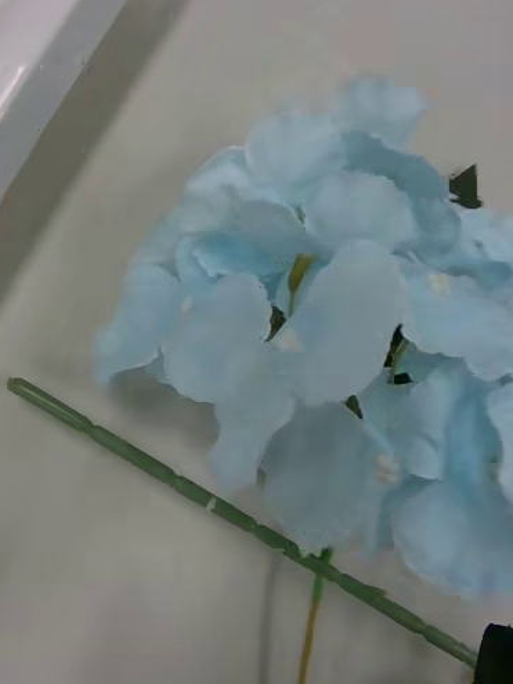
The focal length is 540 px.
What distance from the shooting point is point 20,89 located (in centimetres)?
16.2

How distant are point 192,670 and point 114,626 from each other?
3.4 cm

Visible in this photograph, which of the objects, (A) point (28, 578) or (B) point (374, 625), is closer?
(A) point (28, 578)

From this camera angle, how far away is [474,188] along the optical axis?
23.5 centimetres

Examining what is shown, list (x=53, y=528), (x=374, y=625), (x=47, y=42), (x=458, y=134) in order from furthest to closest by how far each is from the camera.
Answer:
(x=458, y=134) > (x=374, y=625) > (x=53, y=528) > (x=47, y=42)

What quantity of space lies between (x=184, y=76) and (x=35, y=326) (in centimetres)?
11.4

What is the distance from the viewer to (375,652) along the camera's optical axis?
209 millimetres

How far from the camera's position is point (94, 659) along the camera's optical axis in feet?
0.608

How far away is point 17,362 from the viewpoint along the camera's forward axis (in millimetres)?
191

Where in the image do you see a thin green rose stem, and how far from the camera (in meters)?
(241, 513), 0.203 meters

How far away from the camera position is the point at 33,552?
185 mm

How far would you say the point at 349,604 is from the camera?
209mm

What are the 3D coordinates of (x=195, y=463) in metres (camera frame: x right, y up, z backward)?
(-0.023, -0.046, -0.201)

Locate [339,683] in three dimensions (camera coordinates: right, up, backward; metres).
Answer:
(0.033, -0.134, -0.204)

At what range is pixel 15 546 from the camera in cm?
18.4

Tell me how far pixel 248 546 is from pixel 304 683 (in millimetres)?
58

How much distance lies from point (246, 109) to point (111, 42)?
57 millimetres

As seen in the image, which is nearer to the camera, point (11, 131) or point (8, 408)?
point (11, 131)
